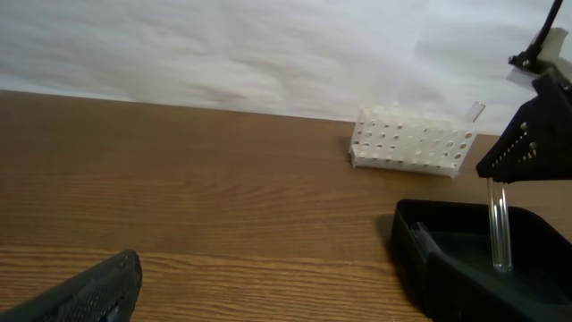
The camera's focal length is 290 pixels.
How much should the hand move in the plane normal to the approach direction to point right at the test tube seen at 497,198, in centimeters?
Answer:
23.0 centimeters to the right, 9.9 centimeters down.
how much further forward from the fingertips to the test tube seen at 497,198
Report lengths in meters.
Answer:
~0.198 meters.
